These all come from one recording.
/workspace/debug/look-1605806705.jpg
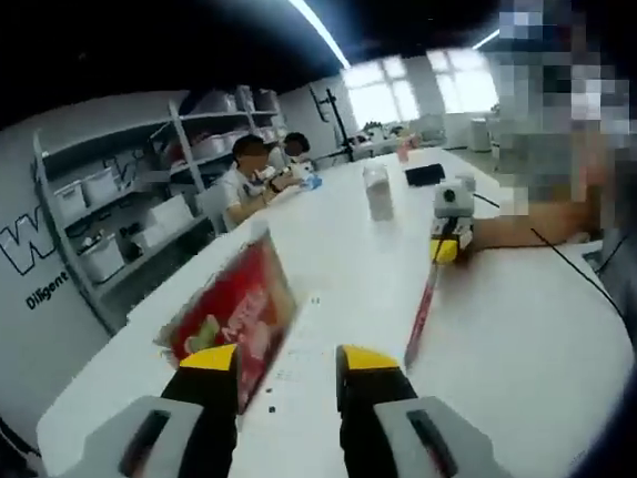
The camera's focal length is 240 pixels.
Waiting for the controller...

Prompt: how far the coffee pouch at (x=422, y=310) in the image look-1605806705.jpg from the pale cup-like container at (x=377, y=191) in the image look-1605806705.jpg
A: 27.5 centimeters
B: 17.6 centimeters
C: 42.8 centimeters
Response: C

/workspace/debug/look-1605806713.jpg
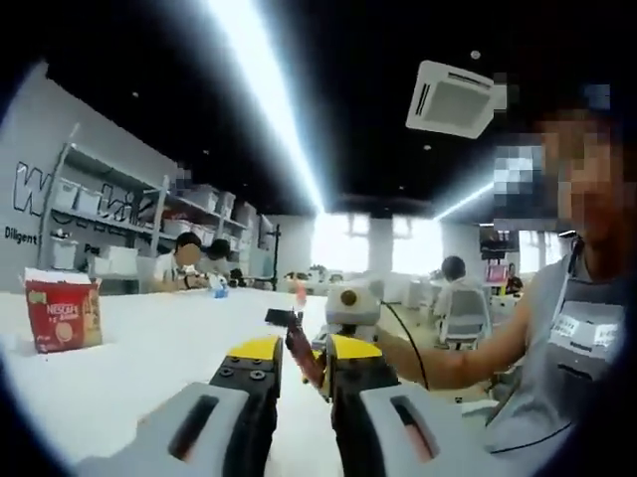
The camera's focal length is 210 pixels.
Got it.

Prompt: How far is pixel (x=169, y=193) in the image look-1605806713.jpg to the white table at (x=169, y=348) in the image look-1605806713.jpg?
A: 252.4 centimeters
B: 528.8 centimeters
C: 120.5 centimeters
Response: A

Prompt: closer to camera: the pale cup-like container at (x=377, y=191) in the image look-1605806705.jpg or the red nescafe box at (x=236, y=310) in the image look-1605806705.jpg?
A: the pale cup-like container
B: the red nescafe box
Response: B

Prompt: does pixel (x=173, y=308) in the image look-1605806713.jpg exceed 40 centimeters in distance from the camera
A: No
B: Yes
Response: B

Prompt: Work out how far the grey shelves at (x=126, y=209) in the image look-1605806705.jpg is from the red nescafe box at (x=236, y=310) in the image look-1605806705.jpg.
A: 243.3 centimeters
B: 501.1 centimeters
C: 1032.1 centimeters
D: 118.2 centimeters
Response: A

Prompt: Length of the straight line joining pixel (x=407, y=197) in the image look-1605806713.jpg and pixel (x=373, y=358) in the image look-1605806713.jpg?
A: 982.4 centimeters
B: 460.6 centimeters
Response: B

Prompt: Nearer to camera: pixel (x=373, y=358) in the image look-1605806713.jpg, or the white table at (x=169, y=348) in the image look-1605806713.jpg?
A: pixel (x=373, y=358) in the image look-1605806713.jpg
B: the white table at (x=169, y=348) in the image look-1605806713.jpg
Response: A

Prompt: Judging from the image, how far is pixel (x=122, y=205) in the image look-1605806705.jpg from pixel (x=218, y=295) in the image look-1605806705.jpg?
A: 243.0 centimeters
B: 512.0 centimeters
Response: A

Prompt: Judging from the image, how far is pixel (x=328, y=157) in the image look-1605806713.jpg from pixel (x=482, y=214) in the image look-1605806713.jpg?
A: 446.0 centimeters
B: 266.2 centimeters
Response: A

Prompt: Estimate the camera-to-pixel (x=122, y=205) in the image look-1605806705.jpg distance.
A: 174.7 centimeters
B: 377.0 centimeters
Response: A

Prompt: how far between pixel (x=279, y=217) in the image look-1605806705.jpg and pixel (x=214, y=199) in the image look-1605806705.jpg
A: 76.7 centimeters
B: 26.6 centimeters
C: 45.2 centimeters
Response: A

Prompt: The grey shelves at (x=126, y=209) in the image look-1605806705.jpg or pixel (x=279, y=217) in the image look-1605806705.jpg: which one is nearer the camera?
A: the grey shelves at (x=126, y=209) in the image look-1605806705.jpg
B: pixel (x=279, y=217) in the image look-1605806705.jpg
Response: B

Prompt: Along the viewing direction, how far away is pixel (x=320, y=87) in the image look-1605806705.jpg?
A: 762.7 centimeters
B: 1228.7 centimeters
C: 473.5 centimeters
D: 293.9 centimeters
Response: C

